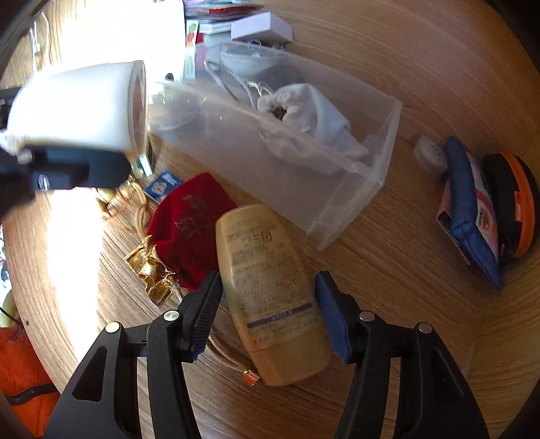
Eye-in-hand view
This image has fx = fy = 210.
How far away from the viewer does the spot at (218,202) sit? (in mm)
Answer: About 143 millimeters from the camera.
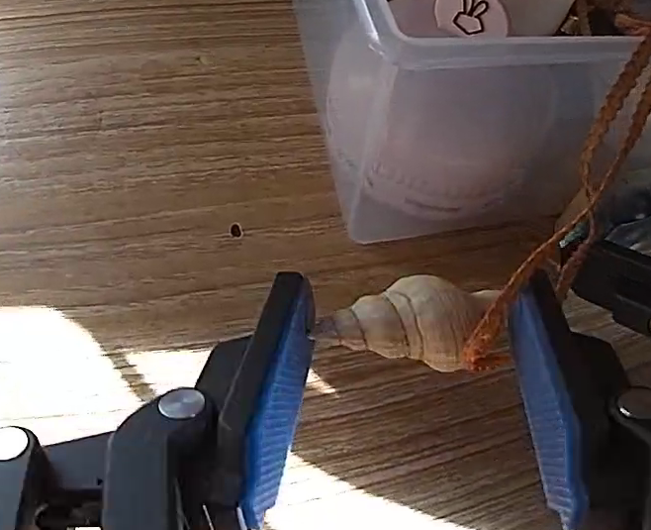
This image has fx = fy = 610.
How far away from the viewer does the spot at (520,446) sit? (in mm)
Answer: About 169 millimeters from the camera.
